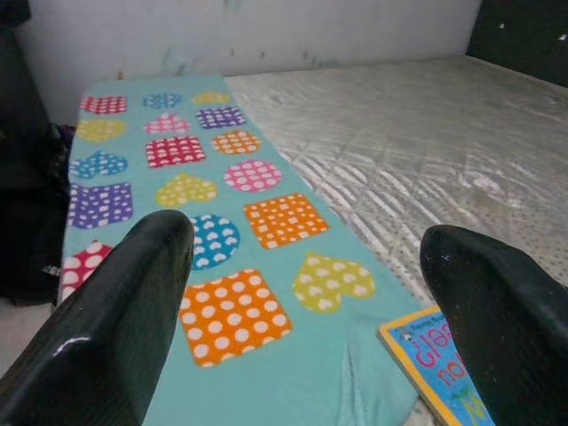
farther from lens, pixel (314, 344) or pixel (354, 190):
pixel (354, 190)
pixel (315, 247) rearward offset from pixel (387, 398):
22.0 cm
3D dist pixel (315, 247) to pixel (99, 180):
48.8 cm
which farther pixel (99, 180) vs pixel (405, 319):
pixel (99, 180)
distance from camera to pixel (521, 138):
101.6 cm
